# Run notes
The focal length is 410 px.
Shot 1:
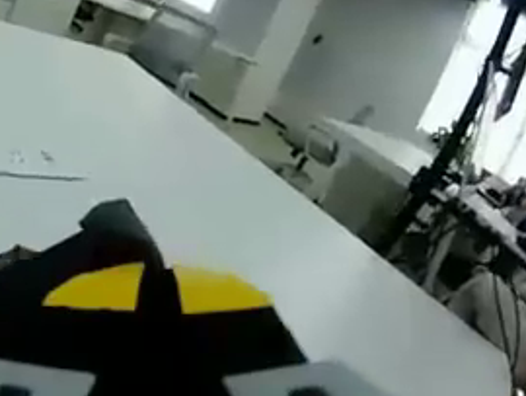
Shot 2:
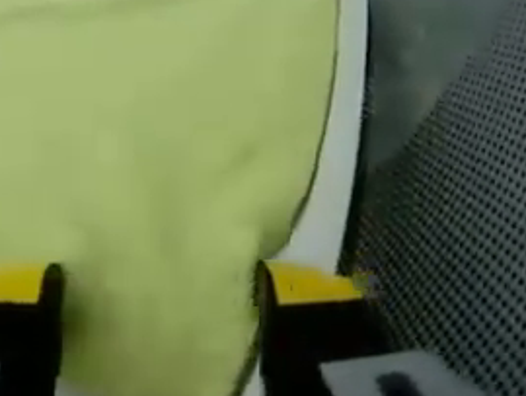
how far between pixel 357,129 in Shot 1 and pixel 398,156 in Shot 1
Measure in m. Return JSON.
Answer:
{"value_m": 0.34}
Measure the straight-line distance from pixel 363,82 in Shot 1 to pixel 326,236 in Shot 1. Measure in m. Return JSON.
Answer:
{"value_m": 4.69}
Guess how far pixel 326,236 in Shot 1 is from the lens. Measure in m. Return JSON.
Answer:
{"value_m": 0.66}
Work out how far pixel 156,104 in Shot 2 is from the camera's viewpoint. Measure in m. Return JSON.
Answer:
{"value_m": 0.16}
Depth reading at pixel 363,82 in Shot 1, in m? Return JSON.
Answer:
{"value_m": 4.97}
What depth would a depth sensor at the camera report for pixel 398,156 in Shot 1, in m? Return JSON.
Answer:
{"value_m": 2.39}
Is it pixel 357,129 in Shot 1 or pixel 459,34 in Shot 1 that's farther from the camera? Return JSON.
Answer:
{"value": "pixel 459,34 in Shot 1"}
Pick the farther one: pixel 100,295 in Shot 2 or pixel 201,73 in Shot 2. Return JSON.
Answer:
{"value": "pixel 201,73 in Shot 2"}
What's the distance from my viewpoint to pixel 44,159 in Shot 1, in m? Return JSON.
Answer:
{"value_m": 0.40}
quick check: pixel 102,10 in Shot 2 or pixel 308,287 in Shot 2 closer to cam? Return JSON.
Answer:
{"value": "pixel 308,287 in Shot 2"}
